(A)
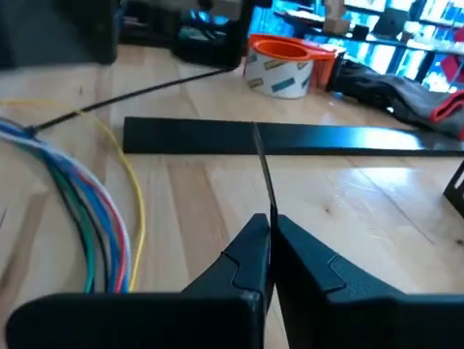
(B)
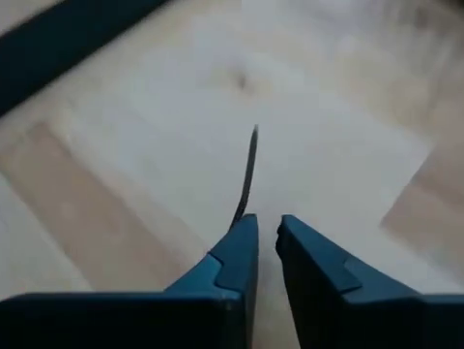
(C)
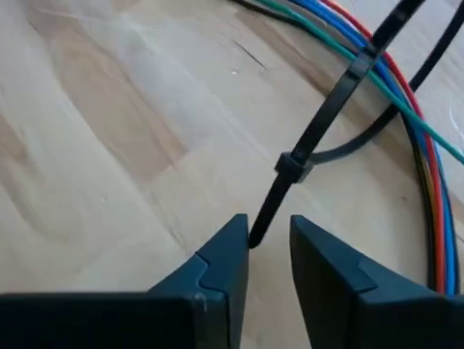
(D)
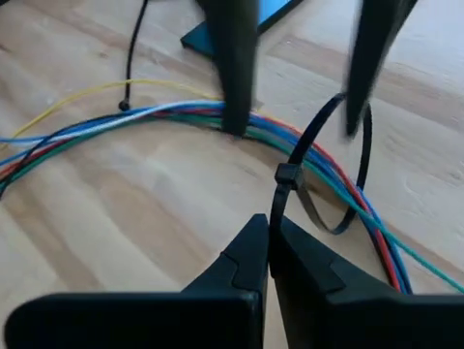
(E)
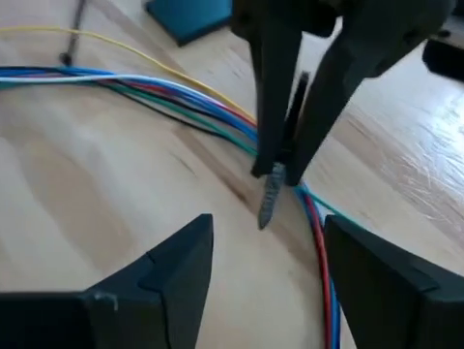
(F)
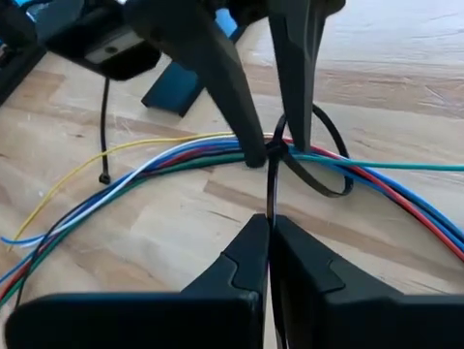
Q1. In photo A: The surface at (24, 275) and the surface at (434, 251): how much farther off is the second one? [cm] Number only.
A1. 6

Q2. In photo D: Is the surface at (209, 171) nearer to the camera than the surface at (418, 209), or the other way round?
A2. surface at (418, 209)

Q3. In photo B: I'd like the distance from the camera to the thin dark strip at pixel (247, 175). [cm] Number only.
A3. 13

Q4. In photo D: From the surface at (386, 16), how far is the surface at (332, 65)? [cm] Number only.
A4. 16

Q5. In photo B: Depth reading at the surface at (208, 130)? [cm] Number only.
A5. 15

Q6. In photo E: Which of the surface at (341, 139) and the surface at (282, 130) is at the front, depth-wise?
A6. surface at (282, 130)

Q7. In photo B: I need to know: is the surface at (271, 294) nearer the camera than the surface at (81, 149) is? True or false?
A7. true

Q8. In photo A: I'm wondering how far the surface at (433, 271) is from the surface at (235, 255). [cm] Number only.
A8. 18

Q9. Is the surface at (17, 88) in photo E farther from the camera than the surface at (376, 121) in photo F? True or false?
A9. true

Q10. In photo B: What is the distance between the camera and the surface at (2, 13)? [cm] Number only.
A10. 22

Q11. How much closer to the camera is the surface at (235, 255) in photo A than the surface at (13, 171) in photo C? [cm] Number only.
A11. 7

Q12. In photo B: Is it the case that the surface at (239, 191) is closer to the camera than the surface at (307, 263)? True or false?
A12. false

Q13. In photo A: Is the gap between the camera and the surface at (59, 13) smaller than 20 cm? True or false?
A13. true

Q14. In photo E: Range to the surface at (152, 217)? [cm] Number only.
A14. 19

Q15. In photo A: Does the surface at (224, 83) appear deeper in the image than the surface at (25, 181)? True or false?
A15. true

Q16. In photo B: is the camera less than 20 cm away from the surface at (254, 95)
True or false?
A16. true

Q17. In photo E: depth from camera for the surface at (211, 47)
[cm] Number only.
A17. 26

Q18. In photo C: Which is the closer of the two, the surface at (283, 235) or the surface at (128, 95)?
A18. surface at (283, 235)

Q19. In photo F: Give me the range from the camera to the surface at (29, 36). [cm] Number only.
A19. 46

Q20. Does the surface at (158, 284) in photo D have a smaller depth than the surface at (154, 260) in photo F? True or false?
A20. true

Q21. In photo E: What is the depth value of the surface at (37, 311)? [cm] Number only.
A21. 3

